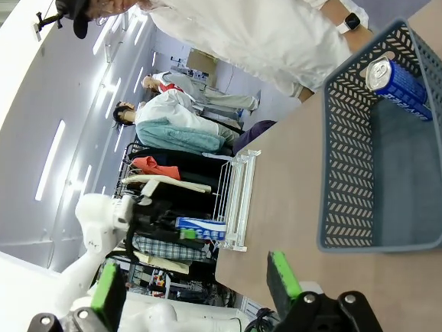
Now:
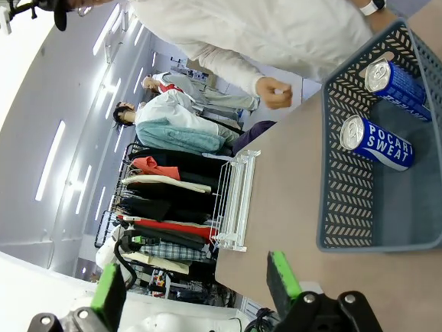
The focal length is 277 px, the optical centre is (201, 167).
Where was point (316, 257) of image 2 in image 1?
[316, 257]
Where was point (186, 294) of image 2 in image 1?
[186, 294]
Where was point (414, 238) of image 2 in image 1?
[415, 238]
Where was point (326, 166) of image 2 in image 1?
[326, 166]
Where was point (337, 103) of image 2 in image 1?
[338, 103]
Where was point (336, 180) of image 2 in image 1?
[336, 180]
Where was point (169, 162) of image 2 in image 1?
[169, 162]
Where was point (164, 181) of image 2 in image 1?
[164, 181]
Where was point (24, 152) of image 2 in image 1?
[24, 152]
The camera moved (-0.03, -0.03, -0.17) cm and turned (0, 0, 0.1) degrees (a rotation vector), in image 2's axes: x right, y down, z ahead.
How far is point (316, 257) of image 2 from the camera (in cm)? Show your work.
In image 1: (316, 257)
Lens distortion: too large to triangulate
Depth ≈ 55.1 cm
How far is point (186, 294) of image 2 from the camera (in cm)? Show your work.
In image 1: (186, 294)
Lens distortion: too large to triangulate
Depth ≈ 281.0 cm
